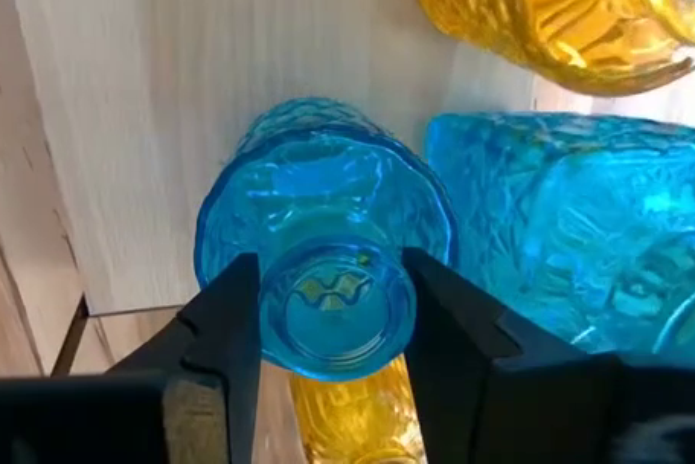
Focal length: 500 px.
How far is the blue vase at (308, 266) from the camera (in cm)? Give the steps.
Actual size ≈ 5.2 cm
Edge pixels: (262, 341), (389, 136)
Size in pixels = √((389 - 262)² + (341 - 136)²) = 241 px
Depth = focal length × actual size / size in pixels = 500 × 5.2 / 241 = 10.8 cm
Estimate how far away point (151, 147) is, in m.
0.195
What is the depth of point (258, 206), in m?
0.111
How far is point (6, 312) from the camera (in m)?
0.263
